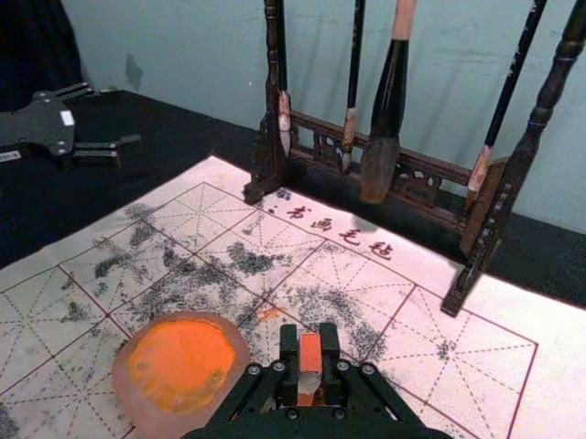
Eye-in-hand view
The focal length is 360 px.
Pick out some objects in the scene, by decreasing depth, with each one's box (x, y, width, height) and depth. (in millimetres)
1. calligraphy brush: [276, 0, 15, 157]; 375 mm
2. calligraphy brush: [342, 0, 24, 173]; 328 mm
3. wooden brush stand: [244, 0, 342, 316]; 322 mm
4. calligraphy brush: [361, 0, 56, 204]; 304 mm
5. white calligraphy felt mat: [0, 157, 586, 282]; 269 mm
6. calligraphy brush: [465, 0, 82, 211]; 268 mm
7. orange paint dish: [113, 312, 137, 127]; 256 mm

